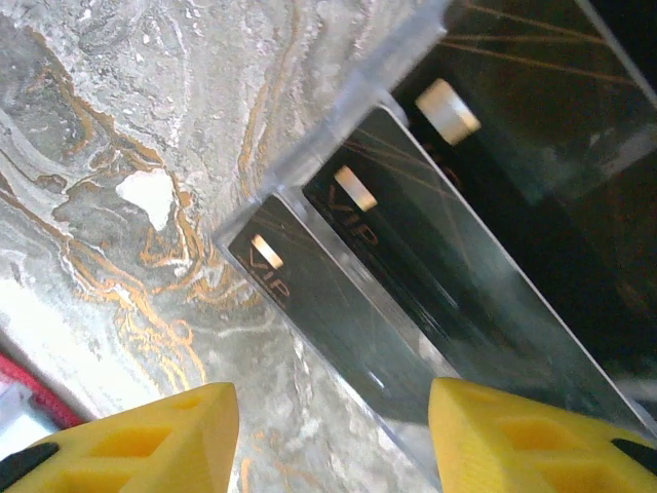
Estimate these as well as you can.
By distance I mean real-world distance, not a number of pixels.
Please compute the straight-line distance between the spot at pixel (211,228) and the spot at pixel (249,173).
about 24 mm
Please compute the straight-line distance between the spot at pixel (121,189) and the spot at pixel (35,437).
about 96 mm
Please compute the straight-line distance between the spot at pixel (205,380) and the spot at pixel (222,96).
about 104 mm
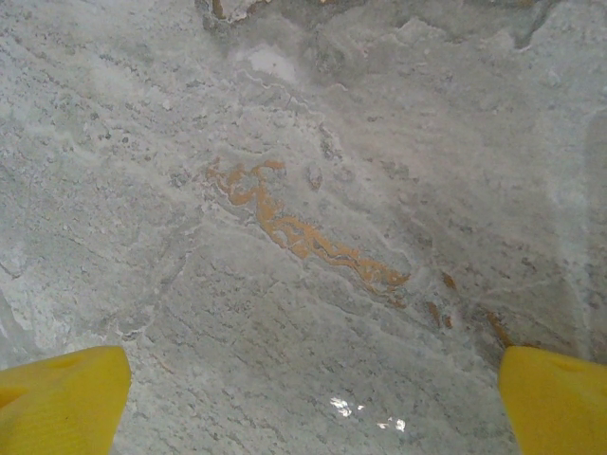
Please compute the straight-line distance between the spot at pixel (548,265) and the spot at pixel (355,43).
about 79 mm
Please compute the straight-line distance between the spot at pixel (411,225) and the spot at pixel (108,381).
about 85 mm
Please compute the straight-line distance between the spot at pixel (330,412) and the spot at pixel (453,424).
about 34 mm
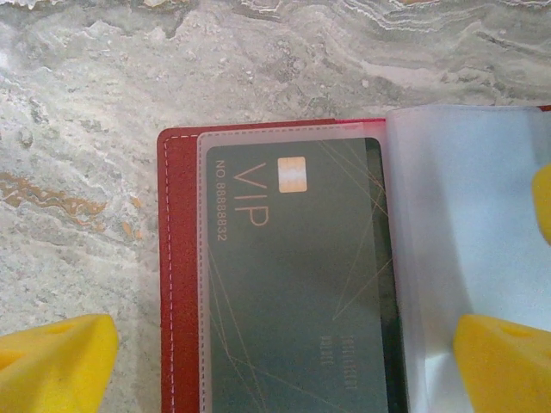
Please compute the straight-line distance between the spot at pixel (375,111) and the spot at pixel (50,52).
about 121 mm
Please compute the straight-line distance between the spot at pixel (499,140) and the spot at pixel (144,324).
about 125 mm
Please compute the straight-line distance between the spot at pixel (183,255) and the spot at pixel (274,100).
about 61 mm
